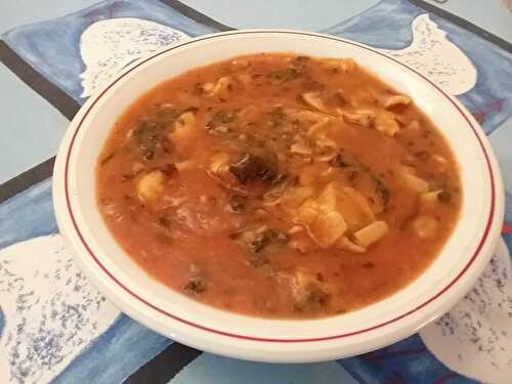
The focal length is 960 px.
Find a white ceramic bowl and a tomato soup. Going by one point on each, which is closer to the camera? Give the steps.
White ceramic bowl: at (274, 331), depth ≈ 43.2 cm
Tomato soup: at (278, 185), depth ≈ 49.9 cm
Depths: 43.2 < 49.9
Closer: white ceramic bowl
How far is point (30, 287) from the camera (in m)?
0.515
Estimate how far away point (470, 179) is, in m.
0.516
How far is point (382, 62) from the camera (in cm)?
59.1
